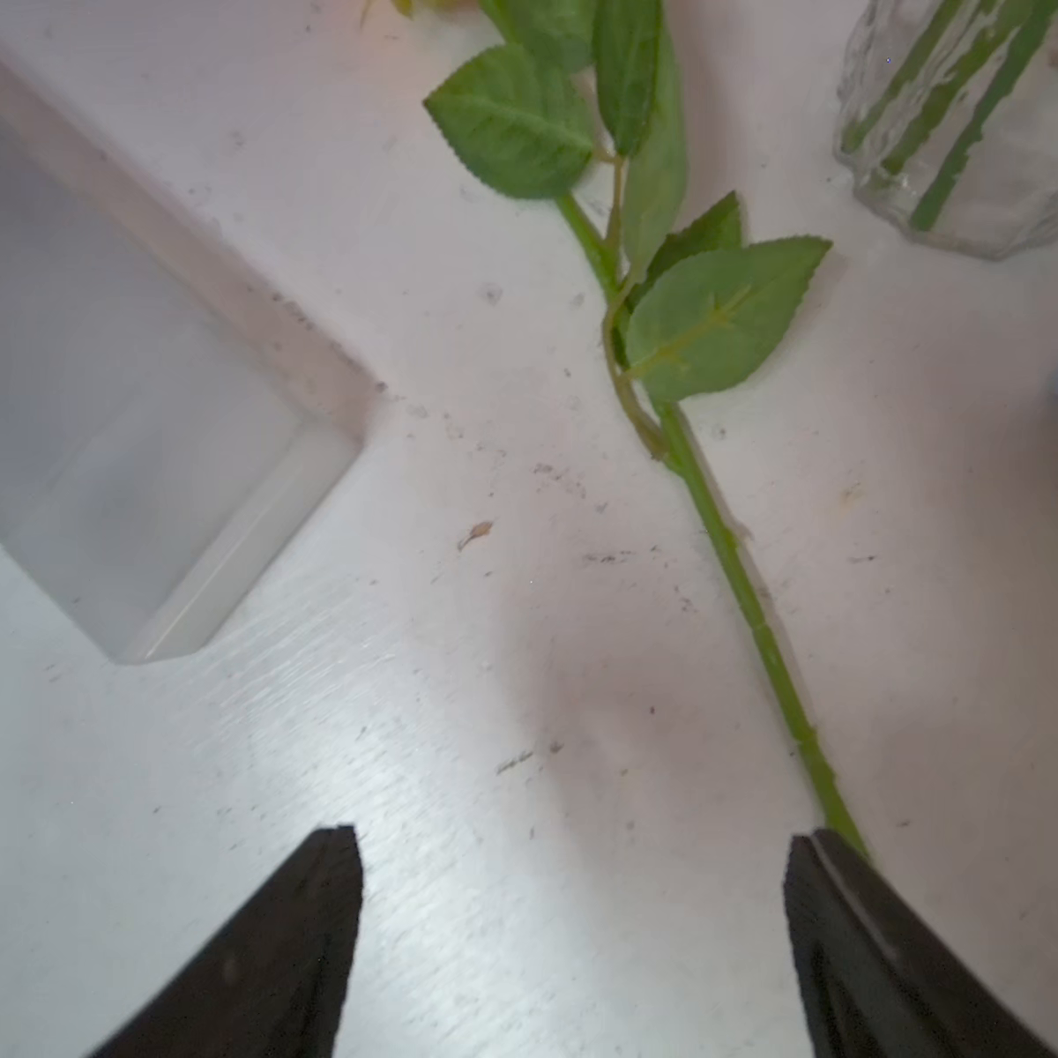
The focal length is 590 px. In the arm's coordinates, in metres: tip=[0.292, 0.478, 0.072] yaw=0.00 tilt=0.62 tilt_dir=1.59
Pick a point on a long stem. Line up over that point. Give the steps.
Long stem: pixel (681, 450)
Spot straight below the gripper: (591, 771)
Offset right in the image: about 0.023 m
Offset up in the image: about 0.079 m
Image right, in the arm's axes = (cos(yaw), sin(yaw)) = (cos(0.00), sin(0.00)) = (1.000, 0.000)
Image up, in the arm's axes = (-sin(yaw), cos(yaw)) = (0.000, 1.000)
Move = offset right * image right + offset up * image up = 0.023 * (1.000, 0.000) + 0.079 * (0.000, 1.000) = (0.023, 0.079) m
Target = tip + move = (0.292, 0.478) + (0.023, 0.079) = (0.315, 0.557) m
Distance to move = sqrt(0.023^2 + 0.079^2) = 0.082 m
Lined up to begin with (within 0.02 m)? 0.082 >= 0.02, so no
